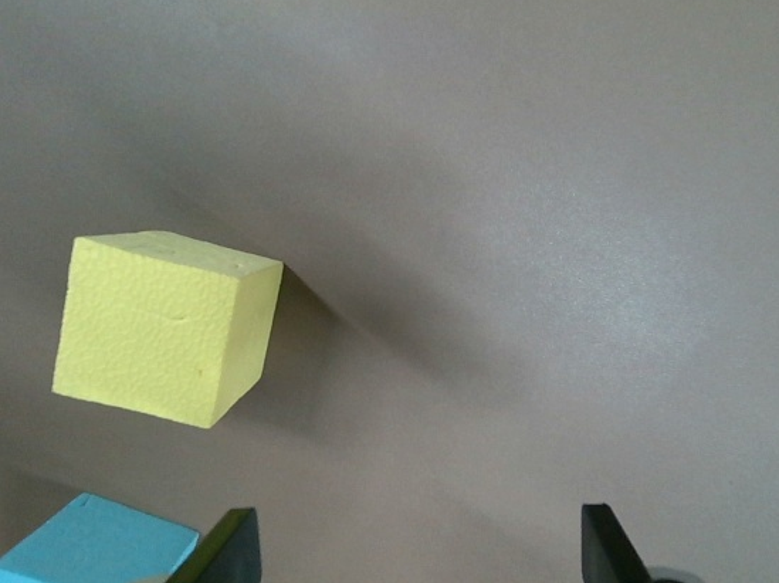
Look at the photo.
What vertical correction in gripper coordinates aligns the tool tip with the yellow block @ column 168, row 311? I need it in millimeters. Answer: up: 56
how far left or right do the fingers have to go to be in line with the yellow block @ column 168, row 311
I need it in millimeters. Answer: left: 95
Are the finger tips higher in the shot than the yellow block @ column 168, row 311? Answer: no
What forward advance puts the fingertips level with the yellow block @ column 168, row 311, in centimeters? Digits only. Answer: 4.5
